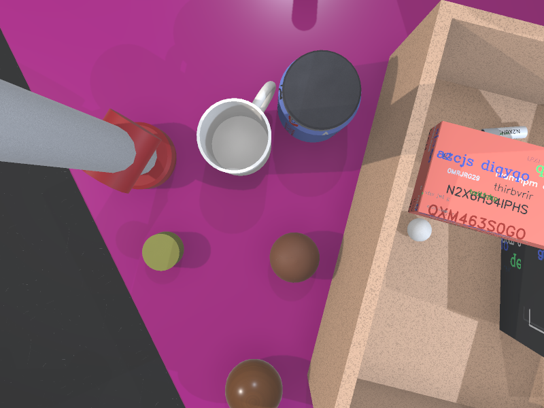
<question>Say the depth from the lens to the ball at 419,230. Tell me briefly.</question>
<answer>About 0.538m from the camera.</answer>
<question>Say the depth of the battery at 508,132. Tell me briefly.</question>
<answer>About 0.547m from the camera.</answer>
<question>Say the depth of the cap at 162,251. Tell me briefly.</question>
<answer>About 0.539m from the camera.</answer>
